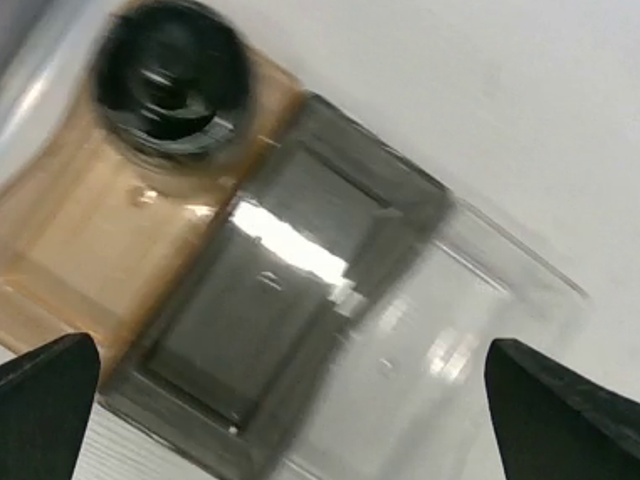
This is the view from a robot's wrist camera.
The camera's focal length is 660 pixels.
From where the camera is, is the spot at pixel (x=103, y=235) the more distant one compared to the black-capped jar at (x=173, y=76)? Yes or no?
yes
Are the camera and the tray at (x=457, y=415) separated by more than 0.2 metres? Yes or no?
yes
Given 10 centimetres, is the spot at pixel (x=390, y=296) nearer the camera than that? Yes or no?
no
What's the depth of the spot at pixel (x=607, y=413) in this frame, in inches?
3.7 inches
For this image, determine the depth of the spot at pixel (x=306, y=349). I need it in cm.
34.1 centimetres
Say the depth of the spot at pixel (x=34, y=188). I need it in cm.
30.4 centimetres
